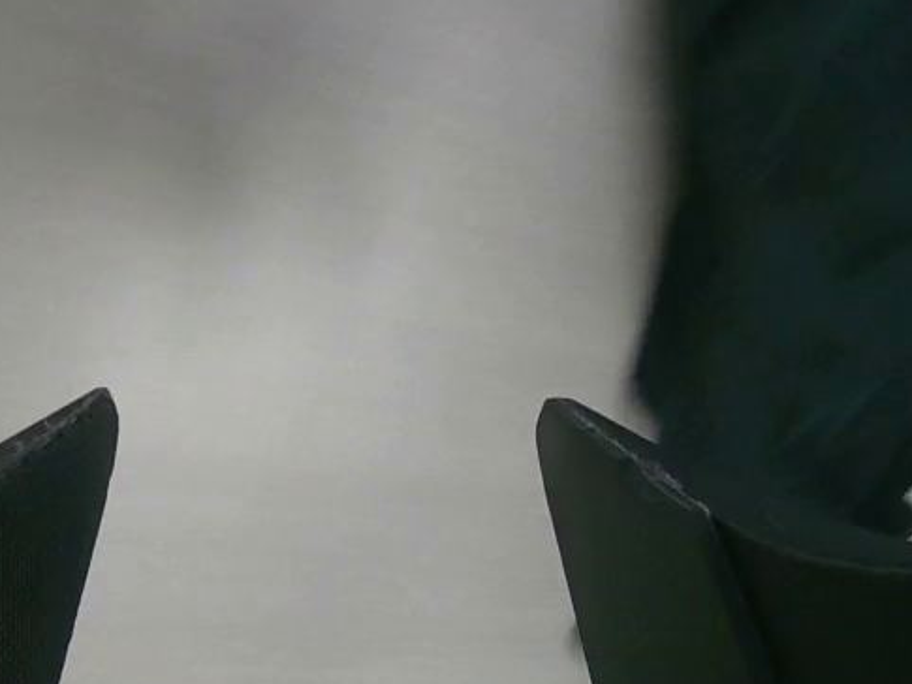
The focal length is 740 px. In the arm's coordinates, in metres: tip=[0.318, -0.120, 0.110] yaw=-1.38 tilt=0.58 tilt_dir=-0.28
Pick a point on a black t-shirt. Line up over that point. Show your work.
Black t-shirt: pixel (818, 147)
Where the gripper would land: (248, 272)
Offset right in the picture ≈ 0.216 m
Offset up in the picture ≈ 0.034 m
Picture right, in the arm's axes = (cos(yaw), sin(yaw)) = (cos(-1.38), sin(-1.38)) = (0.190, -0.982)
Picture up, in the arm's axes = (-sin(yaw), cos(yaw)) = (0.982, 0.190)
Move = offset right × picture right + offset up × picture up = 0.216 × (0.190, -0.982) + 0.034 × (0.982, 0.190) = (0.074, -0.206) m
New position = tip + move = (0.318, -0.120) + (0.074, -0.206) = (0.392, -0.326) m
Length of the move = √(0.074² + (-0.206)²) = 0.219 m
Lined up already (within 0.02 m)? 0.219 ≥ 0.02, so no
